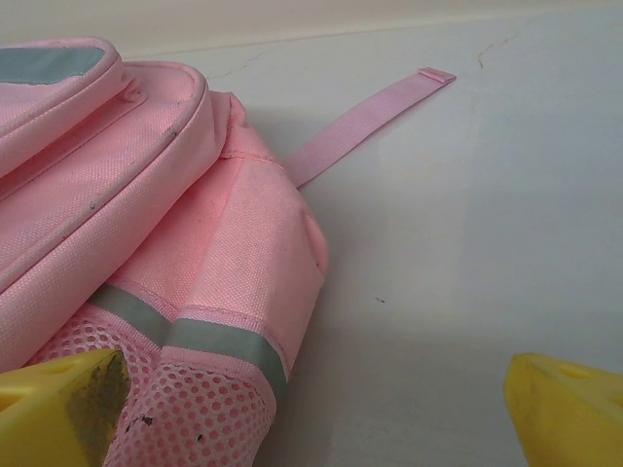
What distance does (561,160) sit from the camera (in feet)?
0.710

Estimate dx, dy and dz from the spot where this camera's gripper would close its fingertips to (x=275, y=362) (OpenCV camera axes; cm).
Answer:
(-1.2, 0.7, 2.5)

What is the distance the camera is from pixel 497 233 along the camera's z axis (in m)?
0.193

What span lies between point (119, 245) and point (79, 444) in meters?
0.066

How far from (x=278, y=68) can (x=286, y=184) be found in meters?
0.243

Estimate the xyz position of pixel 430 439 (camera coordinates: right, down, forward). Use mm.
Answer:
(45, 77, 141)

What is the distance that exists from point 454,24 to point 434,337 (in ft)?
1.047

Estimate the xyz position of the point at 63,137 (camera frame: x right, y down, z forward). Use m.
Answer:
(-0.093, -0.036, 0.143)

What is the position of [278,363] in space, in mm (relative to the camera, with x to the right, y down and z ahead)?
(-10, 41, 120)

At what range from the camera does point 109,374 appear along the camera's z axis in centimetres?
8.8

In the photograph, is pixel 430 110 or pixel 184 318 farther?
pixel 430 110

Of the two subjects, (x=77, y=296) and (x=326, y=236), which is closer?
(x=77, y=296)

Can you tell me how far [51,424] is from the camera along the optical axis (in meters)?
0.069

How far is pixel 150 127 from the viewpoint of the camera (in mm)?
151

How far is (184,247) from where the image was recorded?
0.148 metres

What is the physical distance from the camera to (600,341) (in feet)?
0.495

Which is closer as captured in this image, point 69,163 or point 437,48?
point 69,163

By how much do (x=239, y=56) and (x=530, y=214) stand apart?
328 millimetres

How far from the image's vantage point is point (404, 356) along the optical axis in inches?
6.42

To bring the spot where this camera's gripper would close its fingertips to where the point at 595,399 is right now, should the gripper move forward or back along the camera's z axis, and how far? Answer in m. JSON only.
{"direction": "back", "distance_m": 0.026}

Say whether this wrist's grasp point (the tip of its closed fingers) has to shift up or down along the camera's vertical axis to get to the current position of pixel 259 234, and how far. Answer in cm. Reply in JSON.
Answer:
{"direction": "up", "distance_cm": 3.3}

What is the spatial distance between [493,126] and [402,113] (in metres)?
0.063

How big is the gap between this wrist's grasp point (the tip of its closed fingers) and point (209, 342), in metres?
0.036

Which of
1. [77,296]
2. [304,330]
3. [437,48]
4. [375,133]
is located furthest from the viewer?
[437,48]

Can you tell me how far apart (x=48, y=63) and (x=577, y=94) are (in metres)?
0.308

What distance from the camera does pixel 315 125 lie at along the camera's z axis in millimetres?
288

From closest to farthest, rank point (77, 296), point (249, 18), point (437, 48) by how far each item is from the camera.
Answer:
point (77, 296) < point (437, 48) < point (249, 18)
